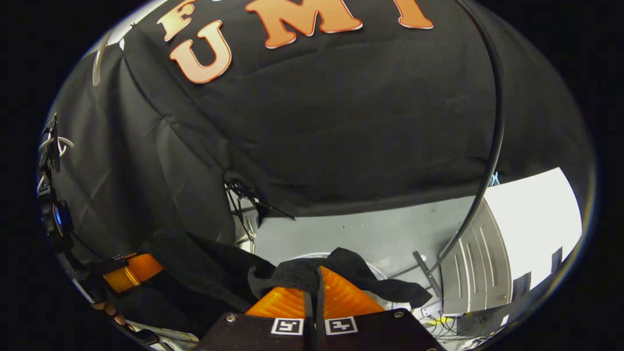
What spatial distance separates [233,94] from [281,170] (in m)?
0.499

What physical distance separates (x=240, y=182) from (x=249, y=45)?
0.814 metres

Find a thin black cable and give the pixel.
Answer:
(496, 144)

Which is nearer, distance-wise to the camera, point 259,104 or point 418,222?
point 259,104

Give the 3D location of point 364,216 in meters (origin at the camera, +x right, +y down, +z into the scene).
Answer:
(0.335, 0.295, 1.110)

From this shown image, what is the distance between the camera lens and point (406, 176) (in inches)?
36.57

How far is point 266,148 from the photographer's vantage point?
867mm

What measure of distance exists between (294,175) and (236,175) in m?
0.336

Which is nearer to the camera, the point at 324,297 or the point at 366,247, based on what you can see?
the point at 324,297

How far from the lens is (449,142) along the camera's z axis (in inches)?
28.95

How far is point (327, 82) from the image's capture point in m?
0.618

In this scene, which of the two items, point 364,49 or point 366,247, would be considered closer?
point 364,49

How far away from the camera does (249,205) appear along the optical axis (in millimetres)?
1173

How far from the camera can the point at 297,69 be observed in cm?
58.6

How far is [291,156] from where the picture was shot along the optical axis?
0.892 meters

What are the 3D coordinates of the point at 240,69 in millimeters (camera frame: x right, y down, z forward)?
(-280, -478, 583)

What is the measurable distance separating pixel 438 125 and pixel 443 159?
9.62 inches

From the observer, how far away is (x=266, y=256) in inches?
41.12
